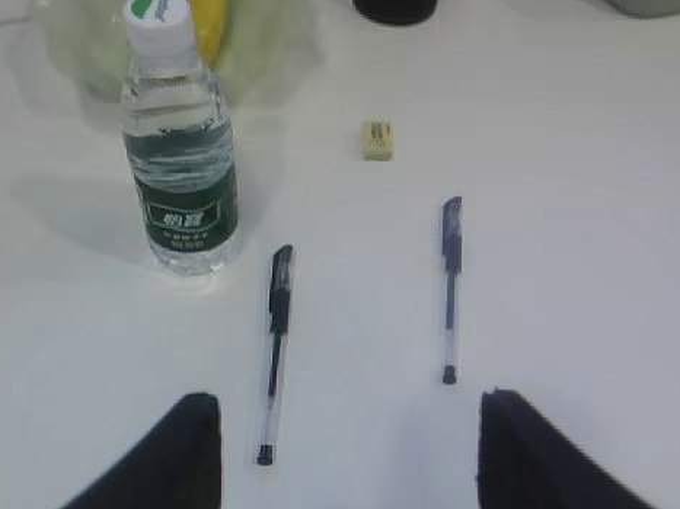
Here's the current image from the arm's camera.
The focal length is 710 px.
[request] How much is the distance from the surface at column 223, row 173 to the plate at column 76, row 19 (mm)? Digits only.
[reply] 263
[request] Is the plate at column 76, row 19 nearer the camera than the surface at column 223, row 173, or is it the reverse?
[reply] surface at column 223, row 173
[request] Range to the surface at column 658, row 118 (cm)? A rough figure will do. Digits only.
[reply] 60
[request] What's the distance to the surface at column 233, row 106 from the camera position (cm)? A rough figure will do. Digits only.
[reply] 57
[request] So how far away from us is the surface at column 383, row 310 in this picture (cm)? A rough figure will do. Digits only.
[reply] 46
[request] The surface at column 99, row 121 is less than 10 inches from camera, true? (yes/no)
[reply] no
